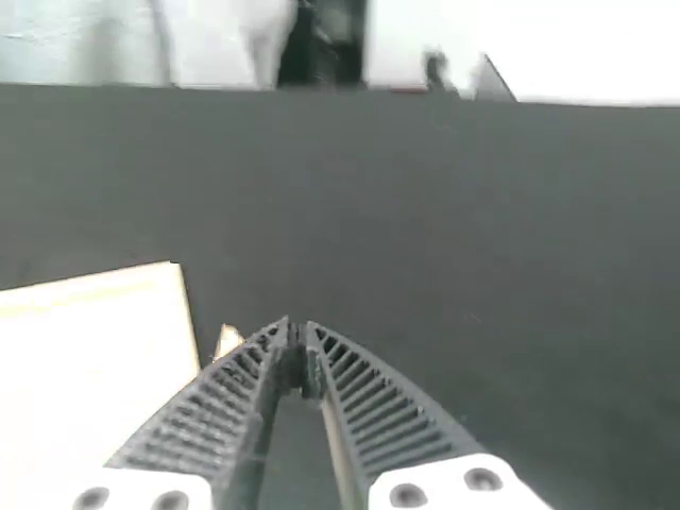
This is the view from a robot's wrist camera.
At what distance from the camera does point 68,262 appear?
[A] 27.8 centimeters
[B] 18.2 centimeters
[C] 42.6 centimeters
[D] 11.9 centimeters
A
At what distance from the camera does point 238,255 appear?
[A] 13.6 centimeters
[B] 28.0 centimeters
B
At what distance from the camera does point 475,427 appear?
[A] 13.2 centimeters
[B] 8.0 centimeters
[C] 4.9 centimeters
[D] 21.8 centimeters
D
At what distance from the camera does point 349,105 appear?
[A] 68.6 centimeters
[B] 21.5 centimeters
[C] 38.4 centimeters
C
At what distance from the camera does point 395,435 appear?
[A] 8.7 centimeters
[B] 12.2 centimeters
A
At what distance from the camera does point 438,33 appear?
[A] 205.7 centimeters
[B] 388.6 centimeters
A
